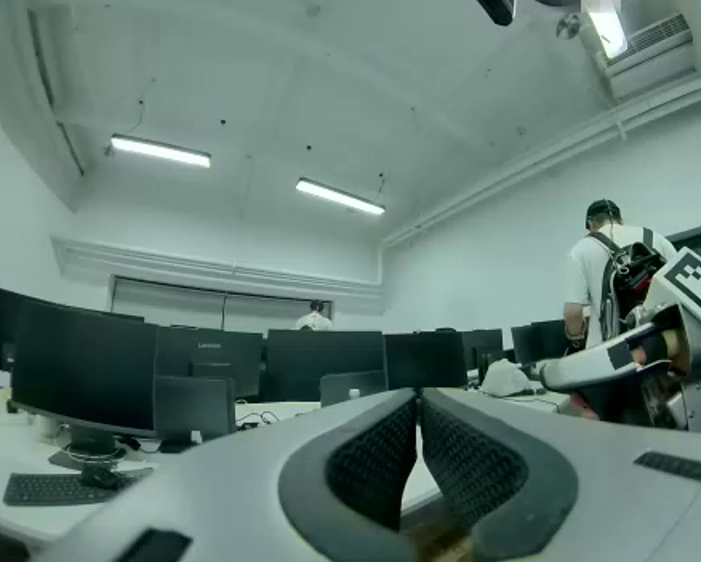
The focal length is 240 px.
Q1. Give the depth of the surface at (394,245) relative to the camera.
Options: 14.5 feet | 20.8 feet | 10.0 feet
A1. 14.5 feet

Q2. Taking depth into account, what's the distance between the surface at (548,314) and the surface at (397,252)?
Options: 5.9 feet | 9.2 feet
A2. 9.2 feet

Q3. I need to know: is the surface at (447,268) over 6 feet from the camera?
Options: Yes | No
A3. Yes

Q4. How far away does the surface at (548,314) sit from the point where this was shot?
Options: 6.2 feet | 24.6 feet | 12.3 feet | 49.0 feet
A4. 6.2 feet

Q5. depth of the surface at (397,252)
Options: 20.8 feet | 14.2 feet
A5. 14.2 feet

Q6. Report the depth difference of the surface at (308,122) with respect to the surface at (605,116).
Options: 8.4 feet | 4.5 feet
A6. 4.5 feet

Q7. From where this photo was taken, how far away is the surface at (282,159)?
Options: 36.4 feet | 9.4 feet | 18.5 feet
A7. 9.4 feet

